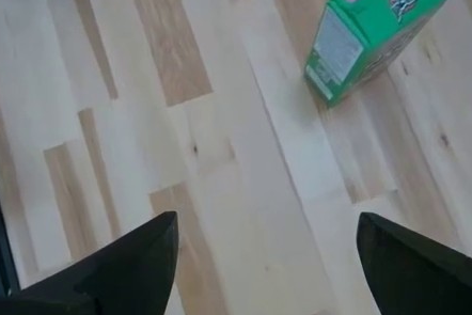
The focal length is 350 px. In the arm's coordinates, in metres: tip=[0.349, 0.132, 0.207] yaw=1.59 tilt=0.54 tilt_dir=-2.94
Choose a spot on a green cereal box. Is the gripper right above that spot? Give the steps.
Green cereal box: at (377, 13)
Going straight down, the gripper lands at: (274, 229)
Gap right in the picture ≈ 0.066 m
Gap up in the picture ≈ 0.131 m
Picture right, in the arm's axes = (cos(yaw), sin(yaw)) = (cos(1.59), sin(1.59)) = (-0.019, 1.000)
Picture up, in the arm's axes = (-sin(yaw), cos(yaw)) = (-1.000, -0.019)
Move = gap right × picture right + gap up × picture up = 0.066 × (-0.019, 1.000) + 0.131 × (-1.000, -0.019) = (-0.132, 0.064) m
Goal = tip + move = (0.349, 0.132) + (-0.132, 0.064) = (0.217, 0.196) m
Distance to move = √((-0.132)² + 0.064²) = 0.147 m
Lined up (within 0.02 m)? 0.147 ≥ 0.02, so no
